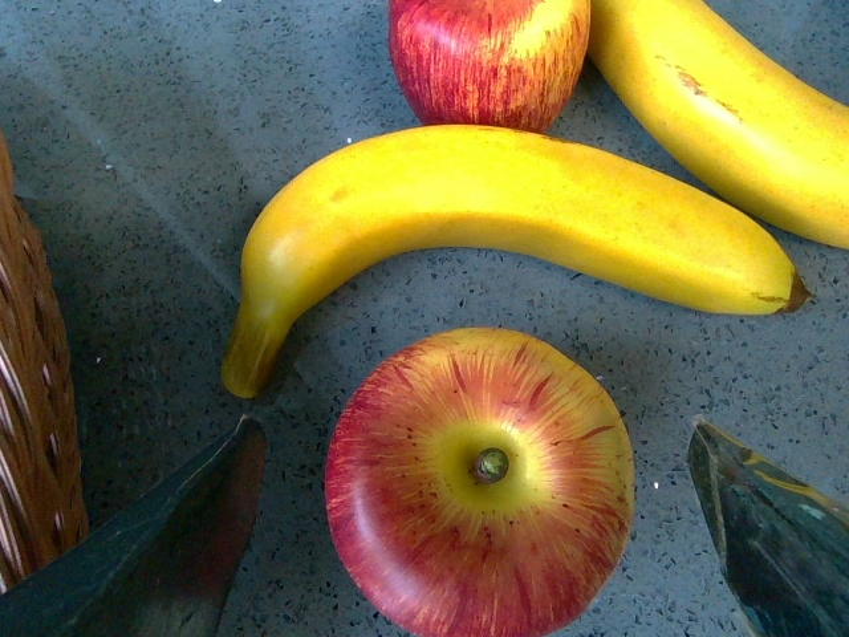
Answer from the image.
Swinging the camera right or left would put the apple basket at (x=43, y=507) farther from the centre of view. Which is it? right
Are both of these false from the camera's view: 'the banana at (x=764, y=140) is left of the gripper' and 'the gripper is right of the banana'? yes
